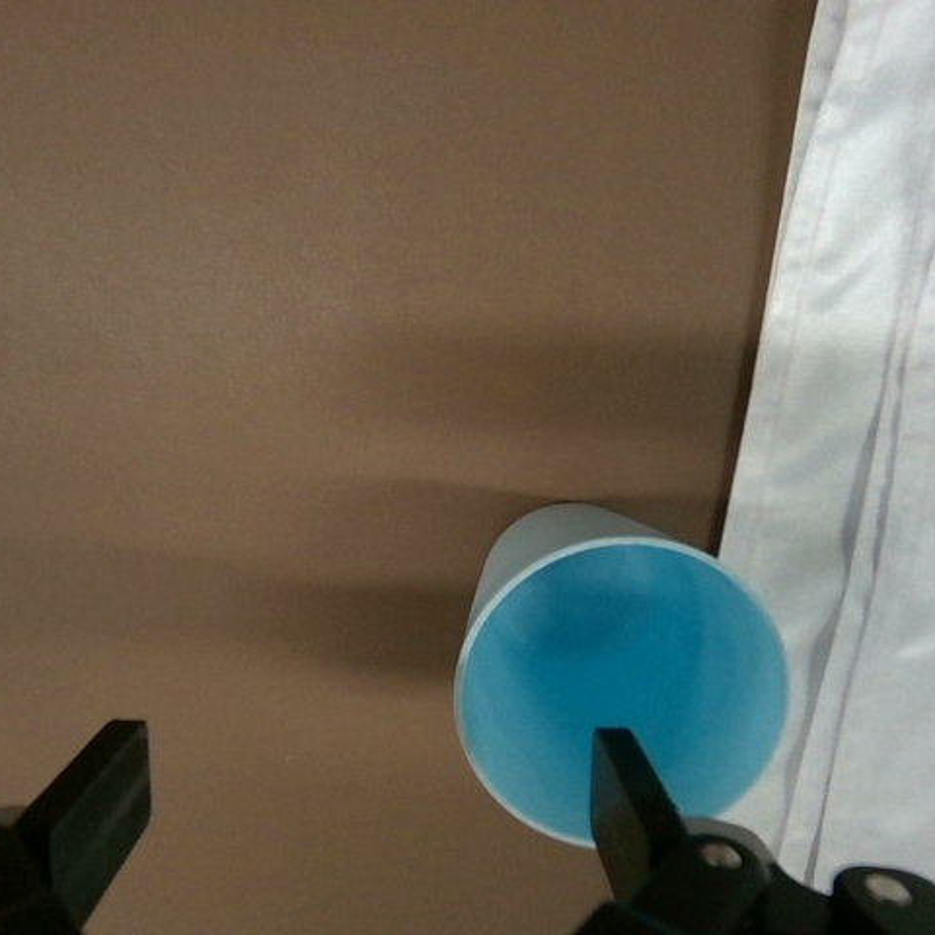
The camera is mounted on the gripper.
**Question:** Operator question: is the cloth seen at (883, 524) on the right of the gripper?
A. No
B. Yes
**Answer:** B

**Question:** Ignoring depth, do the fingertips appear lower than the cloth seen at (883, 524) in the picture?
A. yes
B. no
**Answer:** A

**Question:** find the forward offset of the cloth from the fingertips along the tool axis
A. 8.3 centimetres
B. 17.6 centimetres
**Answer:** A

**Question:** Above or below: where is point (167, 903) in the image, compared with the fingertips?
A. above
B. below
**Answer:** B

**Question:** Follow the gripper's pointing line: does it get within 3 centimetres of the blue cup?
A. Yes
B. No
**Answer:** B

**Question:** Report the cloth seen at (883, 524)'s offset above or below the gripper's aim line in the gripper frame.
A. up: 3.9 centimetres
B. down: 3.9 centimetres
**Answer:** A

